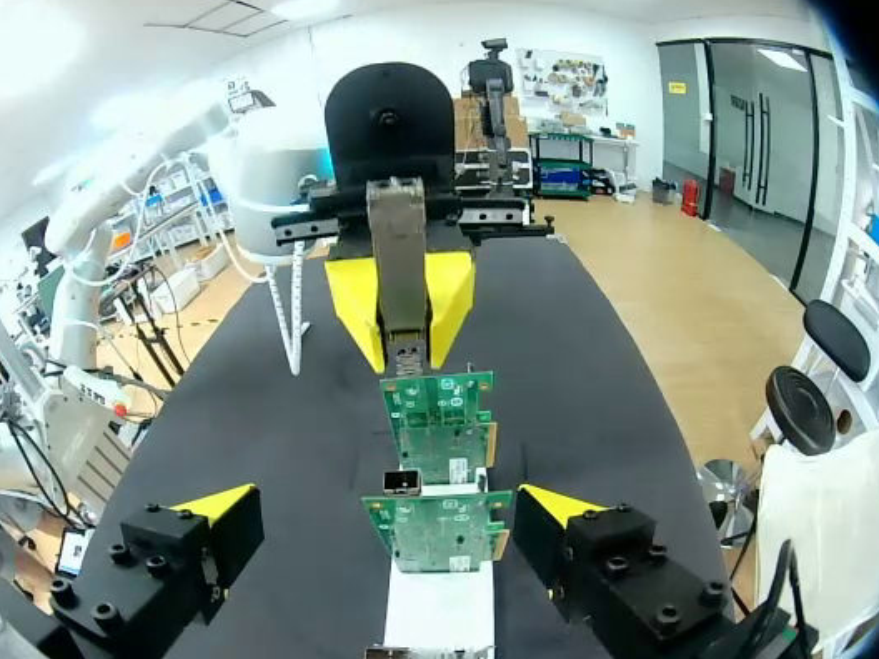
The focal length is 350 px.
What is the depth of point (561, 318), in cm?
45.6
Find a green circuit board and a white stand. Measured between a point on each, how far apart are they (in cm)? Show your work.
Green circuit board: at (443, 436), depth ≈ 22.8 cm
White stand: at (435, 611), depth ≈ 20.9 cm
Offset across the image ≈ 13.1 cm
Depth offset = 22.8 - 20.9 = 1.9 cm
Total distance = sqrt(offset across the image^2 + depth offset^2) = sqrt(13.1^2 + 1.9^2) = 13.2 cm
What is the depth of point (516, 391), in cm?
37.2
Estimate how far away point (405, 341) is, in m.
0.11
